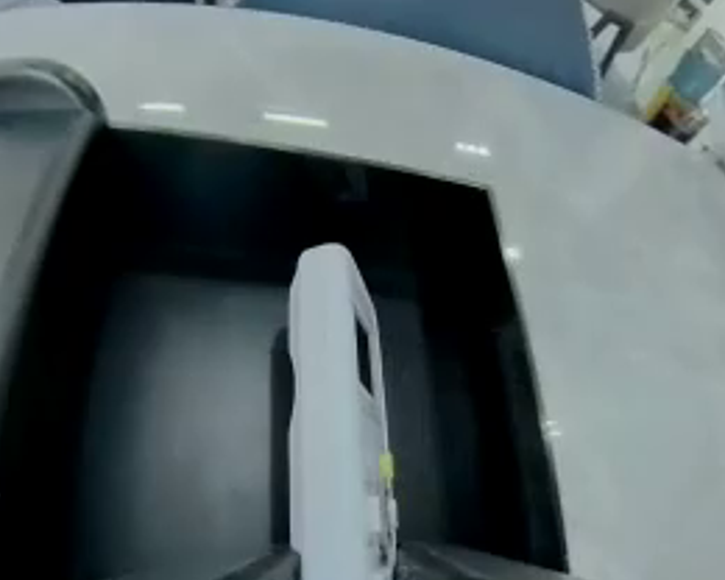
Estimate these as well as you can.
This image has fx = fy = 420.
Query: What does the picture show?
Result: A gripper is holding a white handheld device over a black open container on a pale surface.
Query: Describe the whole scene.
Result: A slim white handheld device with a small dark screen and a yellow-green detail is between dark gripper fingers, over a black open container. The container is on a pale, glossy surface that reflects overhead lights. A blue panel-like shape and some cluttered items are blurry in the background.
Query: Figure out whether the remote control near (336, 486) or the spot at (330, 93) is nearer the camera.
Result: The remote control near (336, 486).
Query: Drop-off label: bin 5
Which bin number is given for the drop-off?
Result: Bin 5
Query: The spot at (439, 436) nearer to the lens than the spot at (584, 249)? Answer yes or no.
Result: Yes.
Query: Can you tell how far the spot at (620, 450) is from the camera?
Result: 165 mm.
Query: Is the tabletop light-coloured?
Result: Yes, it's pale.
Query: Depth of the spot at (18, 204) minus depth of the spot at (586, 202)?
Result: -170 mm.
